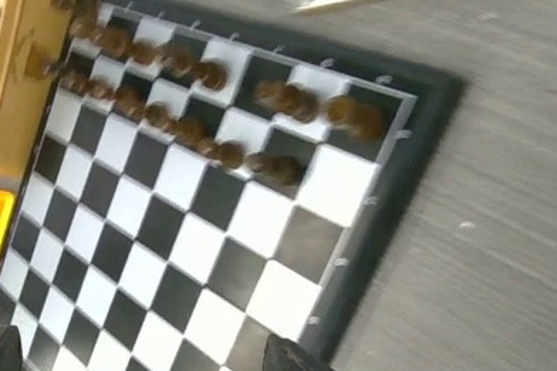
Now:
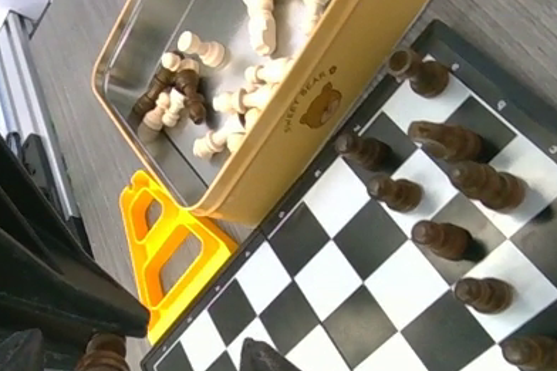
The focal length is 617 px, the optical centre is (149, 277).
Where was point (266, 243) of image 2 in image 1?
[32, 174]
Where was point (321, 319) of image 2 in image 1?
[79, 200]
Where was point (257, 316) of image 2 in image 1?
[42, 226]
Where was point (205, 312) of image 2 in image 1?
[9, 250]
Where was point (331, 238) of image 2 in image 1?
[68, 143]
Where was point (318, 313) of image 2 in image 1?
[76, 197]
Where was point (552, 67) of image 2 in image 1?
out of view
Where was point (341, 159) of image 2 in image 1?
[59, 90]
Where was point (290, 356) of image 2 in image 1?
[69, 239]
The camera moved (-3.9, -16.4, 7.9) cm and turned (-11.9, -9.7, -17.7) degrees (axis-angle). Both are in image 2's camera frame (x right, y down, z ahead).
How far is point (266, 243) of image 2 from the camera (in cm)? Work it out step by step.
Match in image 1: (32, 174)
Lens distortion: small
With the camera's turn undone = (32, 174) rotated by (11.9, 9.7, 17.7) degrees = (191, 23)
Disparity in y = 23 - 243 = -220 px
Pixels from centre = 23 - 277 = -254 px
Depth = (focal length * move down - pixels from centre * move ahead) / disparity = (617 * (-16.4) - (-254) * 7.9) / (-220) = (-10118.8 - (-2006.6)) / (-220) = -8112.2 / (-220) = 36.9 cm
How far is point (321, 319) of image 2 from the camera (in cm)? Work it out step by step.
Match in image 1: (79, 200)
Lens distortion: small
With the camera's turn undone = (79, 200) rotated by (11.9, 9.7, 17.7) degrees = (230, 64)
Disparity in y = 64 - 319 = -255 px
Pixels from centre = 64 - 277 = -213 px
Depth = (focal length * move down - pixels from centre * move ahead) / disparity = (617 * (-16.4) - (-213) * 7.9) / (-255) = (-10118.8 - (-1682.7)) / (-255) = -8436.1 / (-255) = 33.1 cm
